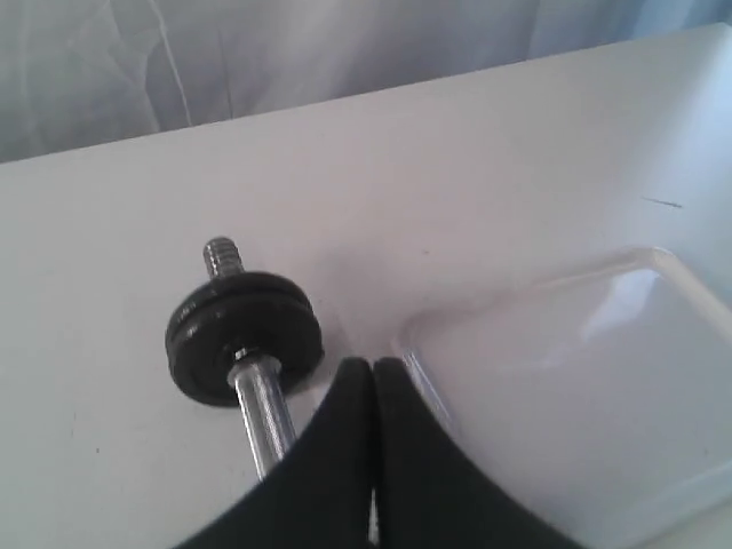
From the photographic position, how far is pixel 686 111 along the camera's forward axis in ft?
2.244

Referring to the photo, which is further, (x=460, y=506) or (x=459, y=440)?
(x=459, y=440)

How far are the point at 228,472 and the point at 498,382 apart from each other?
190 mm

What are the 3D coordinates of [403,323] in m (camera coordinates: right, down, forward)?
(0.030, 0.057, 0.433)

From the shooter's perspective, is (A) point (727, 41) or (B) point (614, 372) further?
(A) point (727, 41)

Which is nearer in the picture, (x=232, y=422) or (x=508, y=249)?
(x=232, y=422)

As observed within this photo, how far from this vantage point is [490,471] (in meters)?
0.353

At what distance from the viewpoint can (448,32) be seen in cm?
68.8

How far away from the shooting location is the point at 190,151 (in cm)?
58.2

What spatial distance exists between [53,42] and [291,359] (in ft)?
1.316

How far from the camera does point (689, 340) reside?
1.414 ft

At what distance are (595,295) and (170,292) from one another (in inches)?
13.42

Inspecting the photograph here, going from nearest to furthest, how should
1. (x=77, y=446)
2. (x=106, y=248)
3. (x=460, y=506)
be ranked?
(x=460, y=506) < (x=77, y=446) < (x=106, y=248)

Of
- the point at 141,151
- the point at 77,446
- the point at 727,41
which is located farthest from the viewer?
the point at 727,41

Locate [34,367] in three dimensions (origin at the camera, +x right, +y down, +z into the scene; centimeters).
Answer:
(-22.8, 8.2, 39.5)

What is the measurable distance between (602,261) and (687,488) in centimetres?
19.6

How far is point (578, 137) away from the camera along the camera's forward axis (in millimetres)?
635

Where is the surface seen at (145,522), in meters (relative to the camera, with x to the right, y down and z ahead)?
(-0.125, 0.157, 0.326)

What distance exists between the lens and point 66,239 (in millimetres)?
483

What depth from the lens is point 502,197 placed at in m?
0.551

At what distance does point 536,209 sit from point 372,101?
250 millimetres

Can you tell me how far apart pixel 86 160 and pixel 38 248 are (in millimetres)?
124

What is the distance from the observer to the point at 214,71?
60.7 cm
